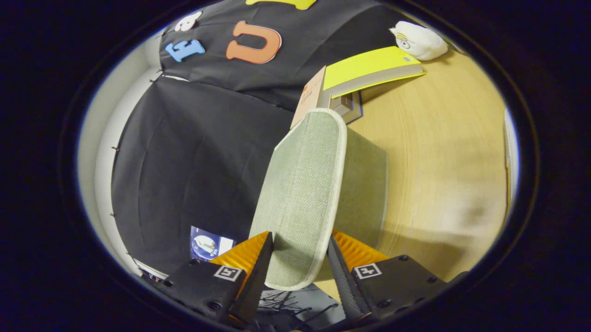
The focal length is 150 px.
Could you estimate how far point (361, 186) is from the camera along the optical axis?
197 mm

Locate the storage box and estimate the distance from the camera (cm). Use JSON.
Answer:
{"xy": [364, 184], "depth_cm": 20.2}

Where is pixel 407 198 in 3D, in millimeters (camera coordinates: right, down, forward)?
(173, 55, 187)

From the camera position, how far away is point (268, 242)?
0.123 metres

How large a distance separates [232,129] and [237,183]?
15.10 inches

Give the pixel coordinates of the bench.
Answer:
(443, 152)

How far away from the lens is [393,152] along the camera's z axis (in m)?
0.251

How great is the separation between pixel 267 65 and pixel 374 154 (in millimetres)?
747

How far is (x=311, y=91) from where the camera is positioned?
0.428m

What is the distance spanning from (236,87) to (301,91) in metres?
0.449

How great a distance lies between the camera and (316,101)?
1.165 ft

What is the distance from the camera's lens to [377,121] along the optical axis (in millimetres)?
315

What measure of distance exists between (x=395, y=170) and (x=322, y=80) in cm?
36.6

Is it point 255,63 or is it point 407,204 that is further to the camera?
point 255,63

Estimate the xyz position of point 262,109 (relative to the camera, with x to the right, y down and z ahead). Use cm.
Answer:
(-24.1, -44.2, 85.6)

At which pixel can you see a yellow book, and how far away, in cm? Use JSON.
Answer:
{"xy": [369, 69], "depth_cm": 23.9}

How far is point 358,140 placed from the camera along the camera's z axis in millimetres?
216

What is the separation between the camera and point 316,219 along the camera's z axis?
0.396ft

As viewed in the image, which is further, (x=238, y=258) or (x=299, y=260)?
(x=299, y=260)

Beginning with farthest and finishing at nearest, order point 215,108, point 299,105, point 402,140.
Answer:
point 215,108 → point 299,105 → point 402,140
